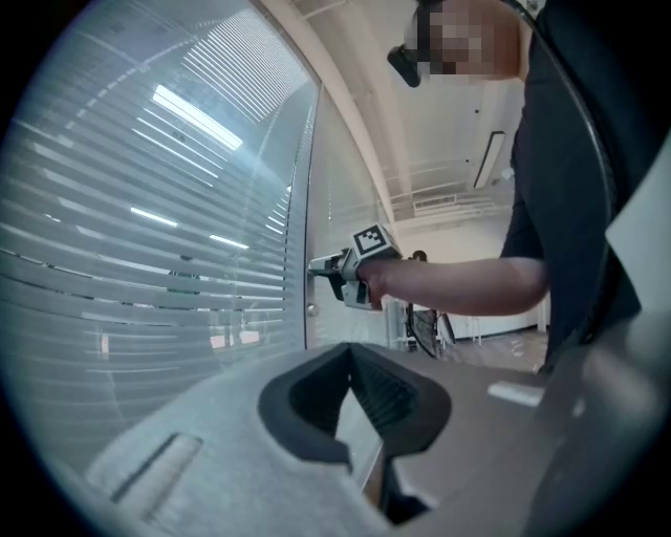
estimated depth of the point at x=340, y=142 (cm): 79.1
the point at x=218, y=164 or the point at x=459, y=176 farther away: point at x=459, y=176
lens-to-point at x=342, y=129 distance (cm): 85.6
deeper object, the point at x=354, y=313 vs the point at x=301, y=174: point at x=354, y=313
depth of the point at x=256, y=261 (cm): 28.8
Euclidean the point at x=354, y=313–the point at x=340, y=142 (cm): 94.3
